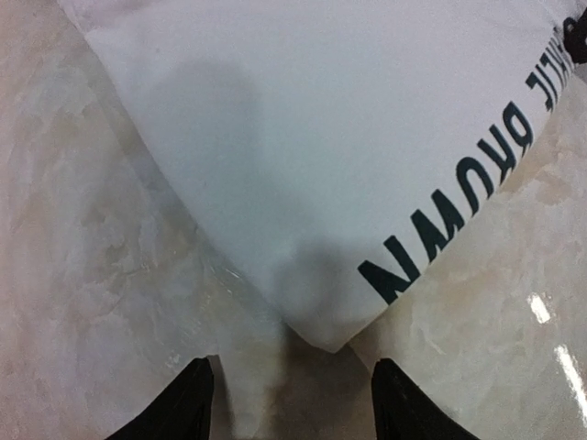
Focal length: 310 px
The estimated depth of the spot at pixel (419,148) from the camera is 0.104 m.
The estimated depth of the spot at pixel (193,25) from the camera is 0.116 m.
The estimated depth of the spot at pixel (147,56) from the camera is 0.117 m.
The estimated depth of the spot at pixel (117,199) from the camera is 0.111 m.
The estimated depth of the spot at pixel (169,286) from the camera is 0.104 m.
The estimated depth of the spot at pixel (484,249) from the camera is 0.106 m.
